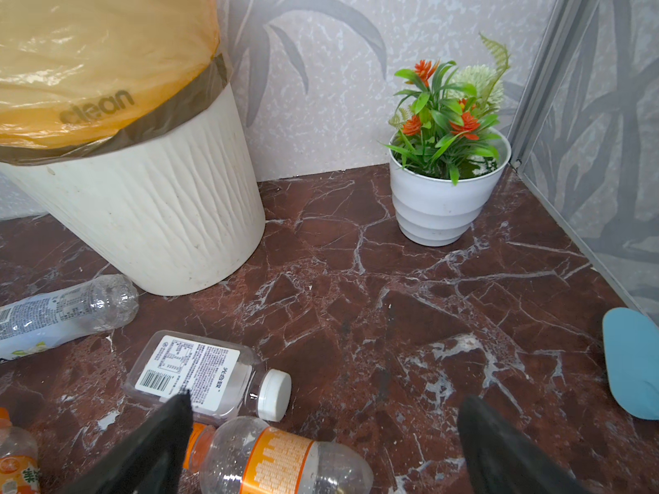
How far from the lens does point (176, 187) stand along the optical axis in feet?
0.902

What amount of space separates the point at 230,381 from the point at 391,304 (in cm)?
19.1

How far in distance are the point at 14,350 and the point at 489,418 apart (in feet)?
1.546

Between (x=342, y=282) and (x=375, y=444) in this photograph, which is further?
(x=342, y=282)

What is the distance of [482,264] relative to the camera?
0.357 metres

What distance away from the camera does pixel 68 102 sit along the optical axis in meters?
0.191

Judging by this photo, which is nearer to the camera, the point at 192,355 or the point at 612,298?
the point at 192,355

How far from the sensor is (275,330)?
0.329m

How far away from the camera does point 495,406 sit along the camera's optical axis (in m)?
0.258

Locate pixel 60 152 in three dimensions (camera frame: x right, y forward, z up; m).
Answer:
(-0.207, 0.207, 0.068)

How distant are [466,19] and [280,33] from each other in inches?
10.33

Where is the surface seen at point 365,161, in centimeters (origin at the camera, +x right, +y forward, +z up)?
(6.8, 54.1, 15.4)

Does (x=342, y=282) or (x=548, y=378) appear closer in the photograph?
(x=548, y=378)

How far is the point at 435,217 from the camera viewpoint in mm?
329

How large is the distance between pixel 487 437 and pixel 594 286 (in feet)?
1.163

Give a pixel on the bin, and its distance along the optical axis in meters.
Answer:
[141,214], 0.271 meters

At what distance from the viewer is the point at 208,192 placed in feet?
0.998

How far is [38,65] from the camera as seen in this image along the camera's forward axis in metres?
0.174

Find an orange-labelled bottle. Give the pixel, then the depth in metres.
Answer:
(274,462), 0.200 metres
